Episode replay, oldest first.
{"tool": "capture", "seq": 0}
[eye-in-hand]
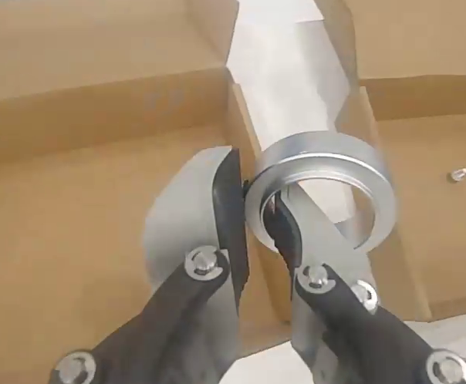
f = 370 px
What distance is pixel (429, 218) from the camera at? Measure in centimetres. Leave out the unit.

36.3

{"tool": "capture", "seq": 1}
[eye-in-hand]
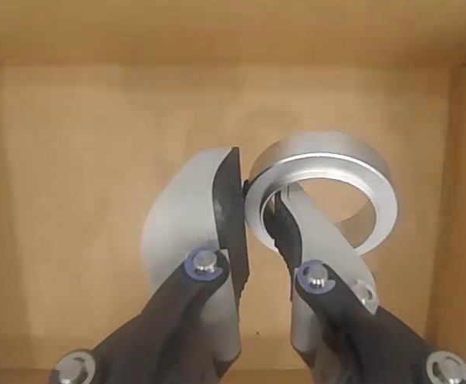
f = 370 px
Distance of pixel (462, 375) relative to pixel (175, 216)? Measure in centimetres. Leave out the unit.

7.9

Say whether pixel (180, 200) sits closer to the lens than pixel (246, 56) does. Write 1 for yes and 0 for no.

1

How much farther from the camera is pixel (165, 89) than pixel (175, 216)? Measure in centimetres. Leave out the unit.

11.4

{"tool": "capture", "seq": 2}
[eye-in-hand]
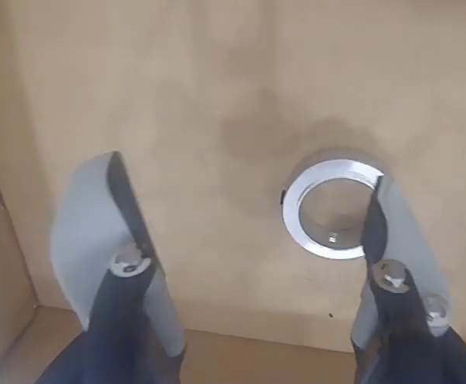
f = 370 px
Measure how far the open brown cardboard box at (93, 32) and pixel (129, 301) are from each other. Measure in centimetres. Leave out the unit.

12.3

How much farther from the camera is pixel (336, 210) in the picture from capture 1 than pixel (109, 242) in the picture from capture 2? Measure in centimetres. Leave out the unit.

13.4

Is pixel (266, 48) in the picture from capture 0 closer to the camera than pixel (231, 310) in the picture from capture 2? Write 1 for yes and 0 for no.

0

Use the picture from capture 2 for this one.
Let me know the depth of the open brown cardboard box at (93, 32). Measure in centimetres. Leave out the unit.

15.8

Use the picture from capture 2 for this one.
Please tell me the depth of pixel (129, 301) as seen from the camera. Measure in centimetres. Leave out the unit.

8.3

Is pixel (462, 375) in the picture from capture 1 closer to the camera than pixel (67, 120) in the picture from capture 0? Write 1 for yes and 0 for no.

1

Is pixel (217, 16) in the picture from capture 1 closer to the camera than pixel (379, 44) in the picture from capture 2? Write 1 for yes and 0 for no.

0

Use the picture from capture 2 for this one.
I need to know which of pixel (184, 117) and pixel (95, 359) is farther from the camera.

pixel (184, 117)

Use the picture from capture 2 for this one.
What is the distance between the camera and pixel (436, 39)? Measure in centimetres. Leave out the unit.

13.0

